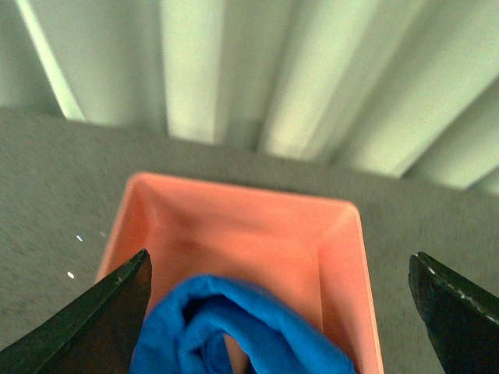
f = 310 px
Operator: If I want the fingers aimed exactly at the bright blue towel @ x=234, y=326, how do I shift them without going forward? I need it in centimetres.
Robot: 2.2 left, 16.5 down
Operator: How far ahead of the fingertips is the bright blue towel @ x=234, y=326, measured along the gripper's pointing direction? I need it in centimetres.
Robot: 9.6
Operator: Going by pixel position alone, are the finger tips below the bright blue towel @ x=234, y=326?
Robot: no
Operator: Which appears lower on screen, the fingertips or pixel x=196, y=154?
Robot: the fingertips
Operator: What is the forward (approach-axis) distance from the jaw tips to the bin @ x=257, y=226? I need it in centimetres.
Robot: 24.5
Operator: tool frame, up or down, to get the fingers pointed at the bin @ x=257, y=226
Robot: down
